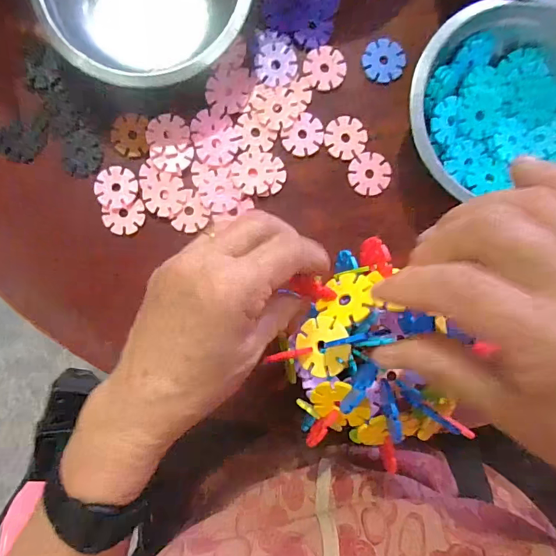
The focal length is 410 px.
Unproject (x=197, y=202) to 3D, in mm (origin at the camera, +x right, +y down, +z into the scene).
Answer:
(-62, -56, 318)

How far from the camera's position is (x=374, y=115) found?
1.119ft

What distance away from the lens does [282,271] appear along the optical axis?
19.9cm

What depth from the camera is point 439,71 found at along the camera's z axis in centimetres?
32.0

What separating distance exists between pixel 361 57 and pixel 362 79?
0.055 feet

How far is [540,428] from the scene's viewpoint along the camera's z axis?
0.153 m

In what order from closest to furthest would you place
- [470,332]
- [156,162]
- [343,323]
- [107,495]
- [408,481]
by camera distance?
1. [470,332]
2. [107,495]
3. [343,323]
4. [408,481]
5. [156,162]

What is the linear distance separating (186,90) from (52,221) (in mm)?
142

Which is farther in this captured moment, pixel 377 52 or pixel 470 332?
pixel 377 52

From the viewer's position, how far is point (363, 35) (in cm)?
34.6

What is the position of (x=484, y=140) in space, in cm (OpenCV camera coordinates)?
(14.8, -9.8, 33.2)

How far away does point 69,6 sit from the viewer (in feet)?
0.971

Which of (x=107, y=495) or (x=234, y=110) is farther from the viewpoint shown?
(x=234, y=110)

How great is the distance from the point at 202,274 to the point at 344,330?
0.262 feet

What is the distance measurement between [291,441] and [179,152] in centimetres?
24.5

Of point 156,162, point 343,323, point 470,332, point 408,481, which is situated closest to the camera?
point 470,332

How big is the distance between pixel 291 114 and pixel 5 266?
24.4 cm

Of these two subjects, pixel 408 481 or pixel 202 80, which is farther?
pixel 202 80

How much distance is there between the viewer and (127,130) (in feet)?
1.043

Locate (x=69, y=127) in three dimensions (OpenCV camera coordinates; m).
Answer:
(-0.158, -0.112, 0.313)

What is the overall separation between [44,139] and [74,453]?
238mm

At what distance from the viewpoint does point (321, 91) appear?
1.106 ft

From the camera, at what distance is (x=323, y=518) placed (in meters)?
0.205
